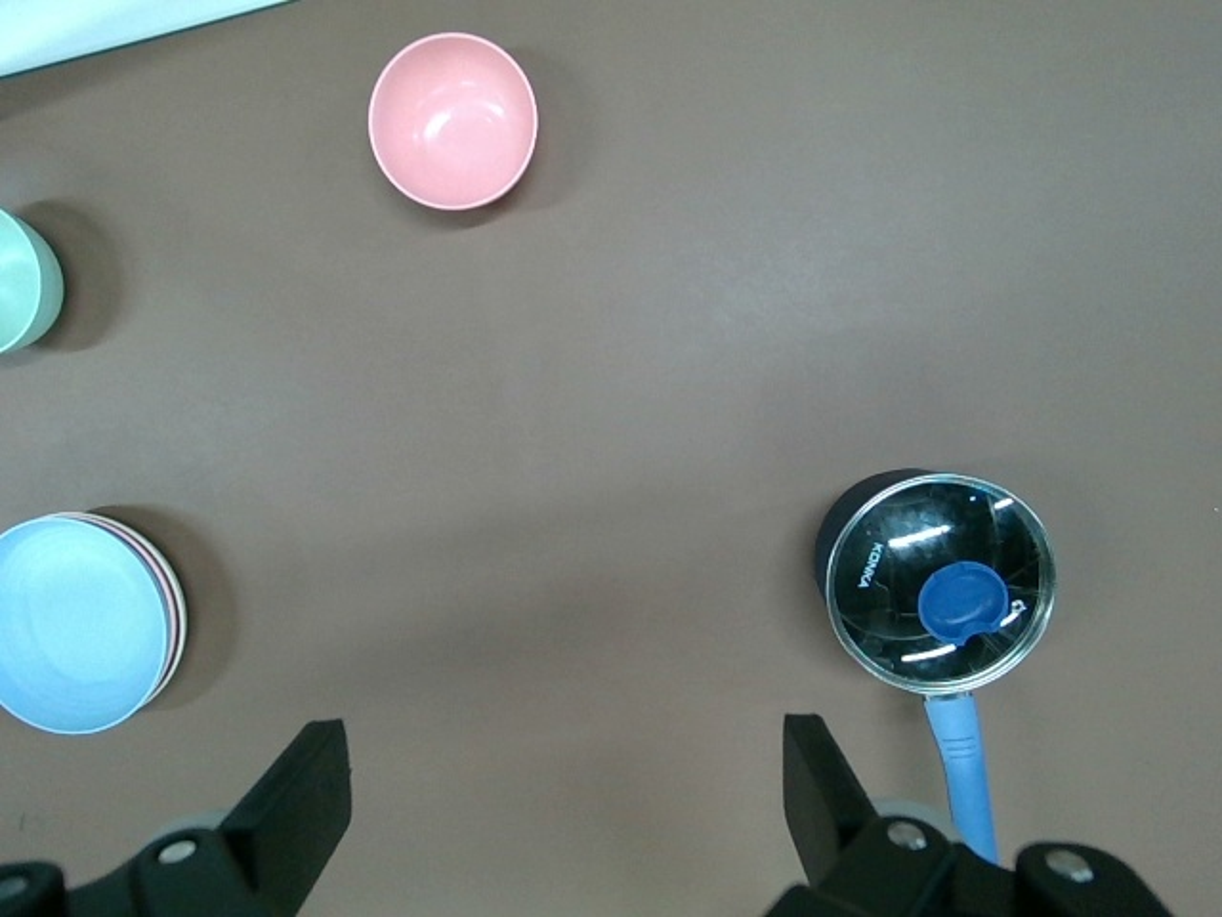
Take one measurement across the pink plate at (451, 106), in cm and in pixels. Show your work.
Real size ≈ 14.1 cm
Opposite edges: (369, 121), (537, 121)
Apparent size = 537 - 369 = 168 px
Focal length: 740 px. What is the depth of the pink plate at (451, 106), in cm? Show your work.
Distance = focal length × real size / apparent size = 740 × 14.1 / 168 = 62.1 cm
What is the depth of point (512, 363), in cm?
65.6
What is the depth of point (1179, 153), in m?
0.59
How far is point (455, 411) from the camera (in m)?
0.67
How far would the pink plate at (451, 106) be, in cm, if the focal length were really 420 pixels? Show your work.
Distance = focal length × real size / apparent size = 420 × 14.1 / 168 = 35.2 cm
